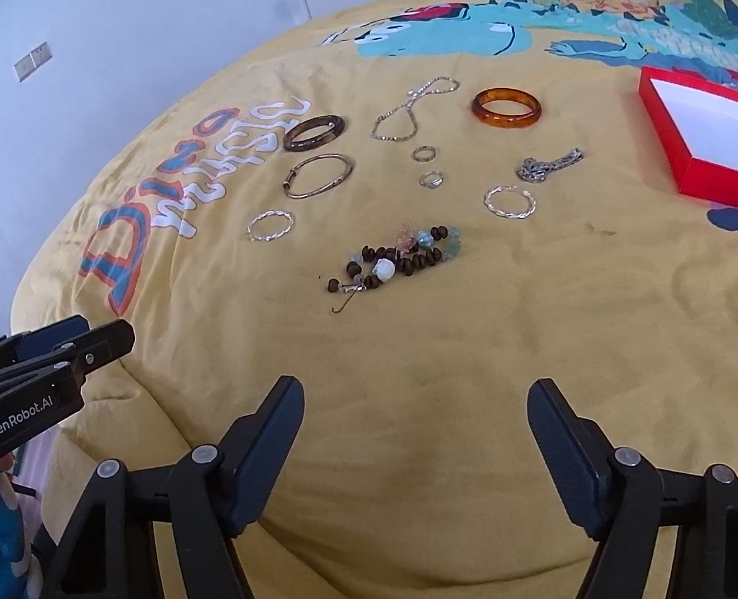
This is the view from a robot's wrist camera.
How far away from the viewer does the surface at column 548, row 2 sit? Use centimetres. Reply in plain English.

Looks like 60.4 cm.

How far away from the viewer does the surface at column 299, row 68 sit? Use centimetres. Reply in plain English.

Looks like 56.5 cm.

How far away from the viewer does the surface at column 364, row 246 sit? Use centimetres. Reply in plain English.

Looks like 24.7 cm.

